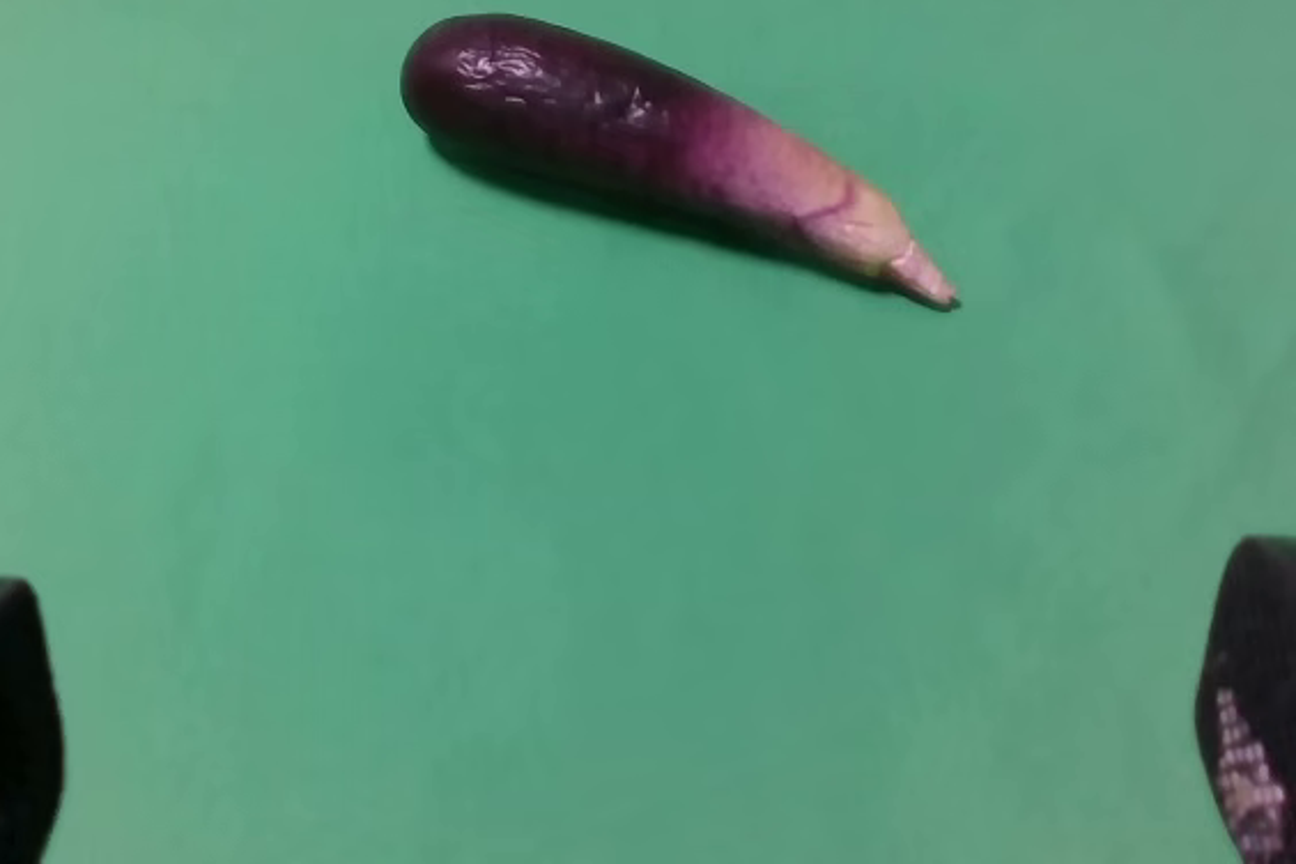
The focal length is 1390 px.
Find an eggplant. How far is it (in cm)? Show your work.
Pixel: (653, 145)
Edge pixels: (403, 65), (896, 211)
Size in pixels = sqrt((896 - 403)^2 + (211 - 65)^2) = 514 px
Physical size: about 15.3 cm
Depth = focal length * physical size / size in pixels = 1390 * 15.3 / 514 = 41.4 cm
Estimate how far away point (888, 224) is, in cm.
39.9
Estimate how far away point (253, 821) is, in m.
0.346
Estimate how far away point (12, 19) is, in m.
0.492
